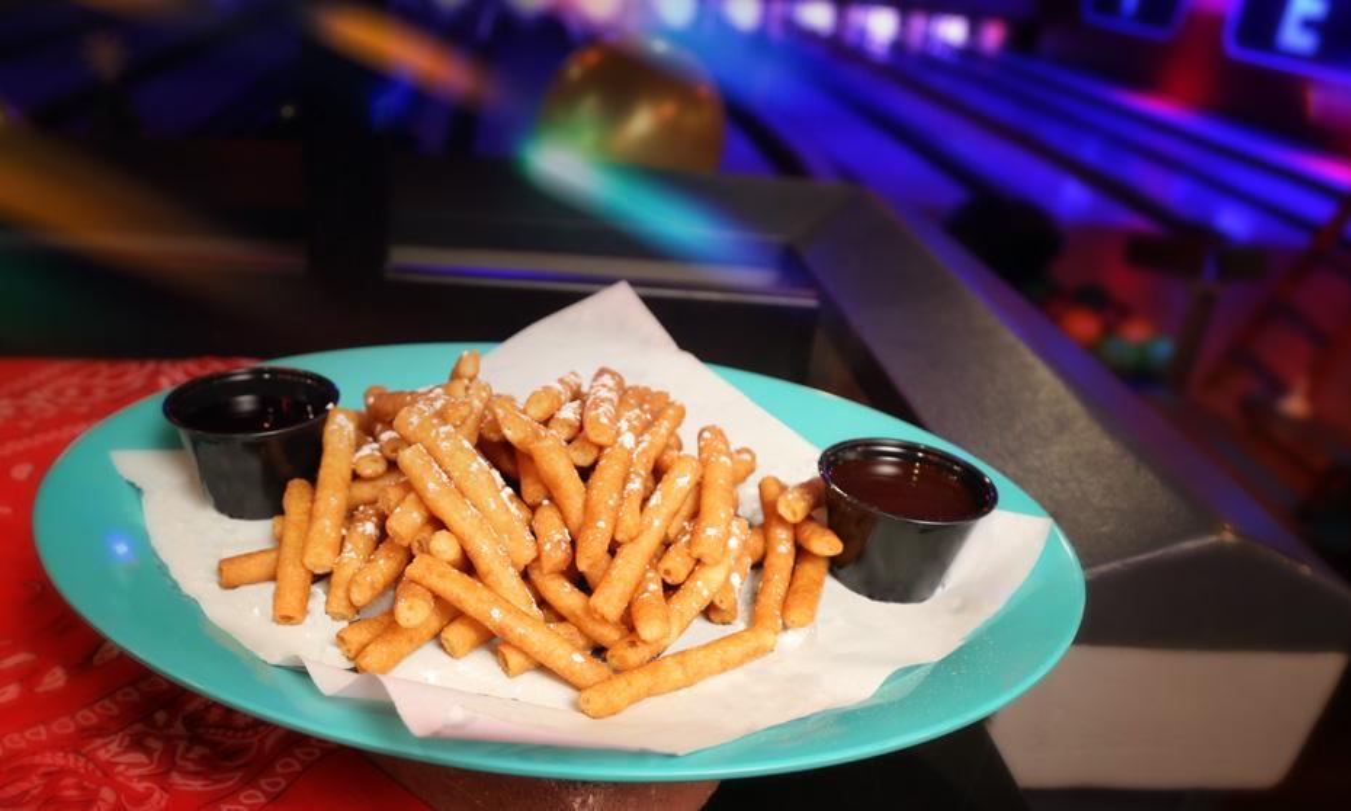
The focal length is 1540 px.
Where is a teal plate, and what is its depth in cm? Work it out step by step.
Pixel: (252, 686)
Edge pixels: (41, 555), (1058, 657)
Apparent span = sqrt((1058 - 41)**2 + (657 - 555)**2) = 1022 px
Real span ~ 29.2 cm
Distance from the camera = focal length * real span / apparent span = 1540 * 29.2 / 1022 = 44.0 cm
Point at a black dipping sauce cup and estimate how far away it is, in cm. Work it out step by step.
Pixel: (899, 515)
Edge pixels: (881, 599), (915, 444)
Apparent span = sqrt((915 - 881)**2 + (599 - 444)**2) = 159 px
Real span ~ 5.1 cm
Distance from the camera = focal length * real span / apparent span = 1540 * 5.1 / 159 = 49.4 cm
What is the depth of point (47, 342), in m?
0.728
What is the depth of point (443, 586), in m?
0.422
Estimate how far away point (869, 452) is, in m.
0.530
